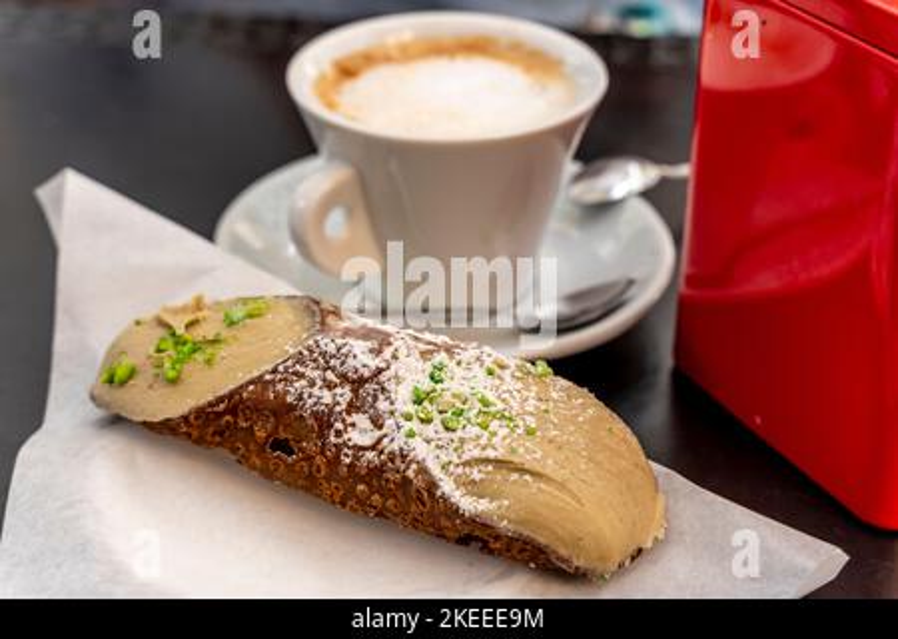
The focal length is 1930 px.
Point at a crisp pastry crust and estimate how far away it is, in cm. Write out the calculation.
Location: (432, 442)
Endpoints: (108, 354), (663, 506)
Apparent size = sqrt((663 - 108)^2 + (506 - 354)^2) = 575 px
Actual size ≈ 14.3 cm
Depth = focal length * actual size / apparent size = 1930 * 14.3 / 575 = 48.0 cm
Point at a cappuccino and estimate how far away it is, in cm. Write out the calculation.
Location: (448, 86)
Endpoints: (316, 86), (575, 86)
Apparent size = 575 - 316 = 259 px
Actual size ≈ 8.2 cm
Depth = focal length * actual size / apparent size = 1930 * 8.2 / 259 = 61.1 cm
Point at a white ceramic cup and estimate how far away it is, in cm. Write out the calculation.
Location: (436, 172)
Endpoints: (296, 196), (603, 92)
Apparent size = sqrt((603 - 296)^2 + (196 - 92)^2) = 324 px
Actual size ≈ 9.8 cm
Depth = focal length * actual size / apparent size = 1930 * 9.8 / 324 = 58.4 cm
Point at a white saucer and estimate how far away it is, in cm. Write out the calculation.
Location: (563, 240)
Endpoints: (216, 228), (671, 276)
Apparent size = sqrt((671 - 216)^2 + (276 - 228)^2) = 458 px
Actual size ≈ 14.9 cm
Depth = focal length * actual size / apparent size = 1930 * 14.9 / 458 = 62.8 cm
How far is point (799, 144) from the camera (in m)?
0.50
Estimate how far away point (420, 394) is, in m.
0.48
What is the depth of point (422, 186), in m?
0.58
